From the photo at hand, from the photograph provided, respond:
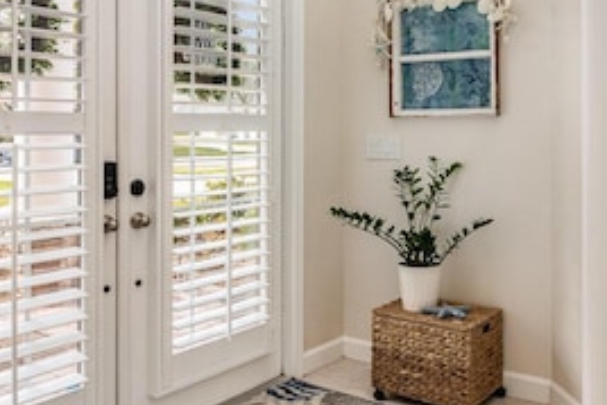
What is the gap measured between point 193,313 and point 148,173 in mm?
630

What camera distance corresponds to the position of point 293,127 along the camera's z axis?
123 inches

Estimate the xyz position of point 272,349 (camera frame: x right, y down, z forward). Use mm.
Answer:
(-126, 692, 3198)

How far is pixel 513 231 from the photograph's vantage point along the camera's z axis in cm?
288

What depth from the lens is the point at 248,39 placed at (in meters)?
2.91

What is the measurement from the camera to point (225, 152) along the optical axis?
2.87 meters

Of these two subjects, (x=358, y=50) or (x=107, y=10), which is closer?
(x=107, y=10)

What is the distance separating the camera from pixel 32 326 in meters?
2.26

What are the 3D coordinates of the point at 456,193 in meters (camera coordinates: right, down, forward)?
(0.75, -0.05, 3.03)

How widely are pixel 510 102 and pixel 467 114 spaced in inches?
8.3

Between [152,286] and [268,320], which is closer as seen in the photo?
[152,286]

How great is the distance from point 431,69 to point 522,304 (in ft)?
3.89

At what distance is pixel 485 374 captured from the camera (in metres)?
2.80

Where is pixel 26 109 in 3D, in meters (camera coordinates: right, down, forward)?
(-0.90, -0.32, 2.20)

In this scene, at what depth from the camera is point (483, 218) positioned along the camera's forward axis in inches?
116

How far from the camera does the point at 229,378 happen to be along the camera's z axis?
3021 mm

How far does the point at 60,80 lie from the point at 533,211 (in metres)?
2.00

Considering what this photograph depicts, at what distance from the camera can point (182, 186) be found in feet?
8.91

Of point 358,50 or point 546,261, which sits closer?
point 546,261

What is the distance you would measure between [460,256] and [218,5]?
163 centimetres

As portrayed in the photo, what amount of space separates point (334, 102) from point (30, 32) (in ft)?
5.17
